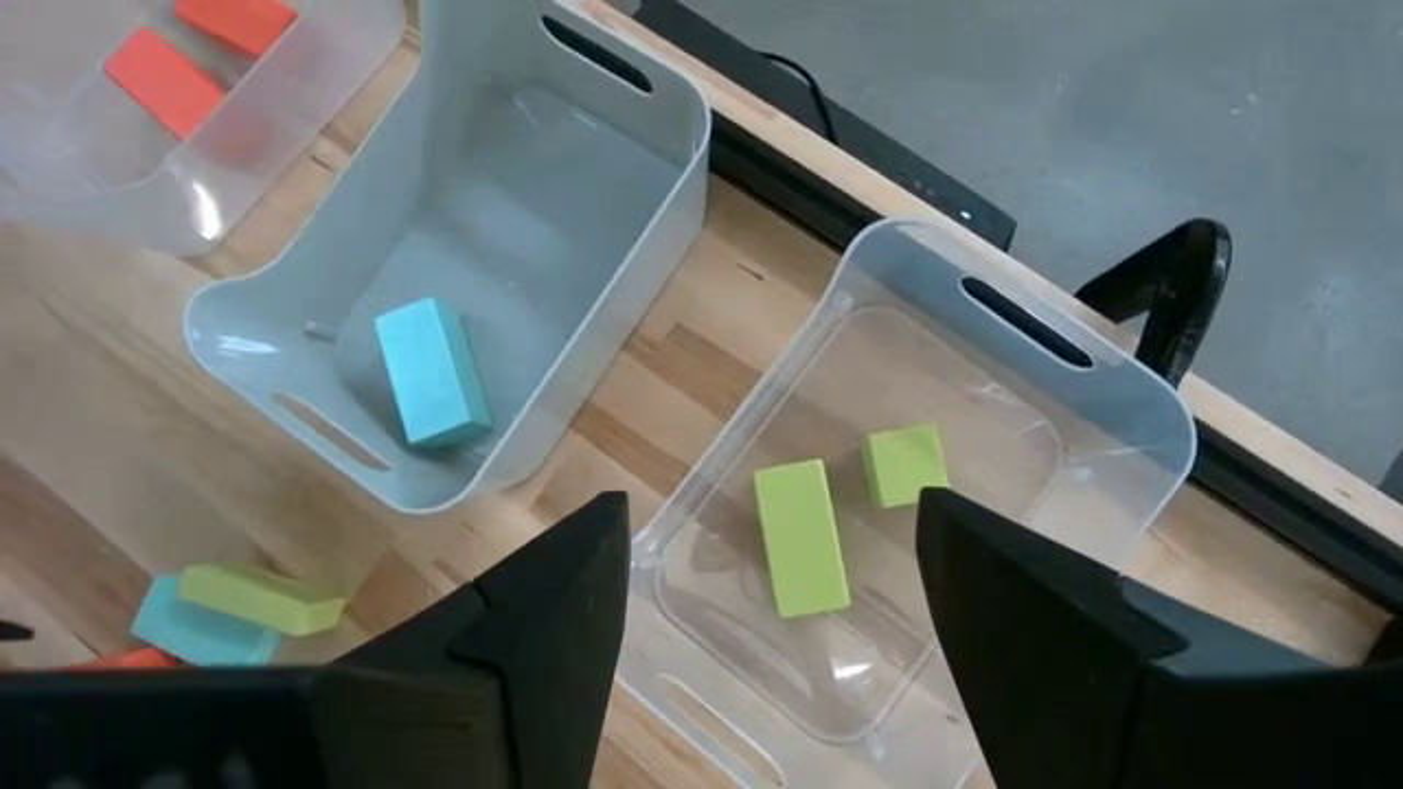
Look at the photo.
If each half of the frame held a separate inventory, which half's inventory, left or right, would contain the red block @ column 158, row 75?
Left.
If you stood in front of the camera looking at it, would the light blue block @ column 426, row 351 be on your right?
Yes.
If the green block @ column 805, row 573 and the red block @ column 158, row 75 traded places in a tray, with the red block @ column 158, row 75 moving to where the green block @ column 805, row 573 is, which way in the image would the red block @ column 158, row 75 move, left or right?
Right.
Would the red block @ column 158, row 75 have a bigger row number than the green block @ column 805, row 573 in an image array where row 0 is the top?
No.
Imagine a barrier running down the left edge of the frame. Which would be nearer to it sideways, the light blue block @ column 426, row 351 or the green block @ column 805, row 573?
The light blue block.
